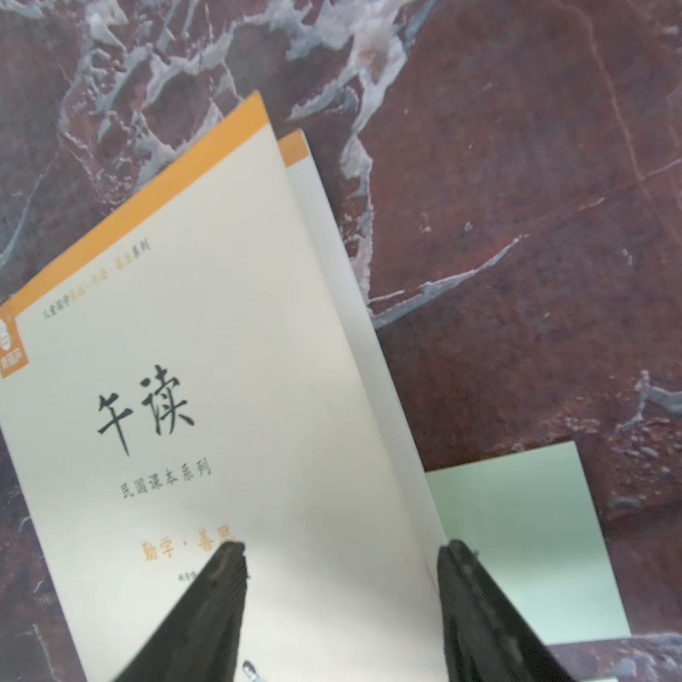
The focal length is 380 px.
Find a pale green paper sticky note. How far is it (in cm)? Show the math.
Location: (516, 507)
Edge pixels: (500, 457), (555, 643)
Size in pixels = √((555 − 500)² + (643 − 457)²) = 194 px
Real size ≈ 5.3 cm
Distance from the camera = focal length × real size ÷ size in pixels = 380 × 5.3 ÷ 194 = 10.4 cm
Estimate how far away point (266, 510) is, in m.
0.13
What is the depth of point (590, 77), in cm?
9.8
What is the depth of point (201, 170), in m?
0.13
